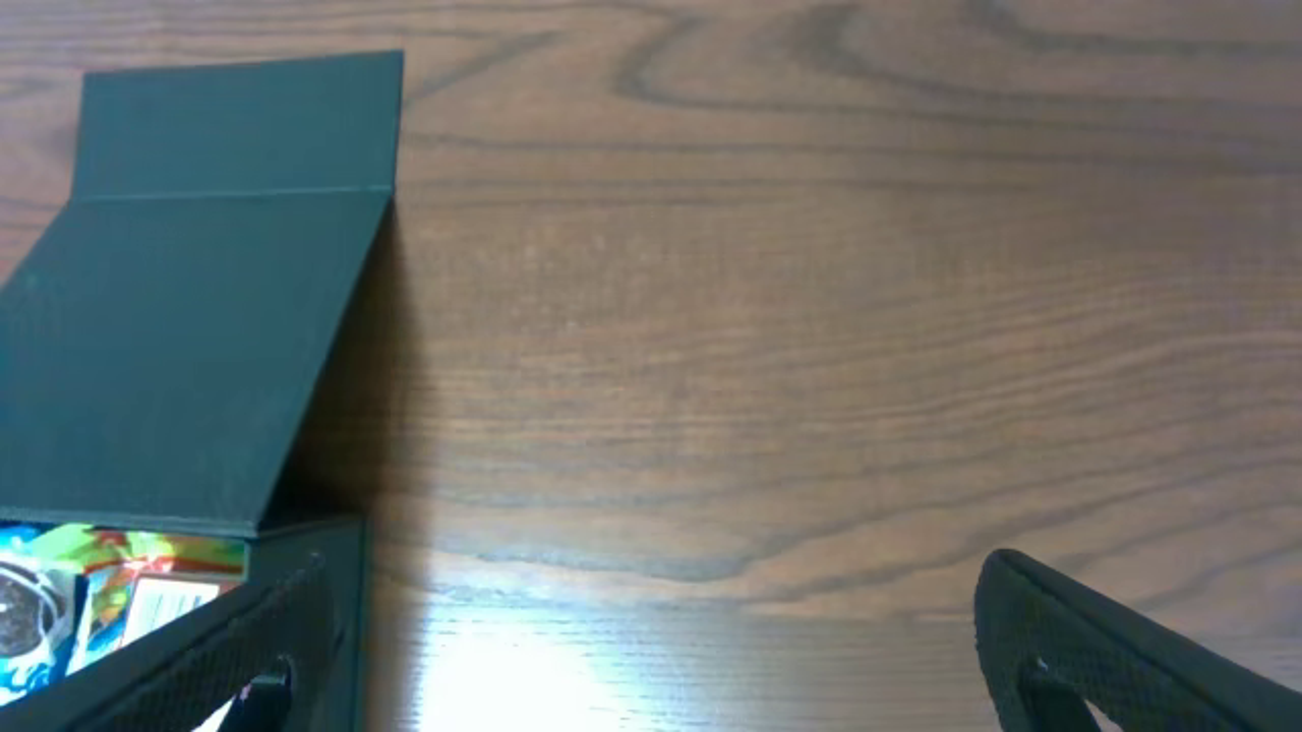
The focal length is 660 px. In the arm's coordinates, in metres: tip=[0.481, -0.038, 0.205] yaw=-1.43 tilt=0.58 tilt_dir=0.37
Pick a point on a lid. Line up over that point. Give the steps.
Lid: pixel (173, 295)
Spot straight below the gripper: (716, 500)
Error right in the image ≈ -0.265 m
Error up in the image ≈ 0.097 m
Image right, in the arm's axes = (cos(yaw), sin(yaw)) = (cos(-1.43), sin(-1.43)) = (0.140, -0.990)
Image up, in the arm's axes = (-sin(yaw), cos(yaw)) = (0.990, 0.140)
Move = error right × image right + error up × image up = -0.265 × (0.140, -0.990) + 0.097 × (0.990, 0.140) = (0.059, 0.276) m
New position = tip + move = (0.481, -0.038) + (0.059, 0.276) = (0.540, 0.238) m
Distance to move = √(0.059² + 0.276²) = 0.282 m
Lined up to begin with (within 0.02 m)? 0.282 ≥ 0.02, so no
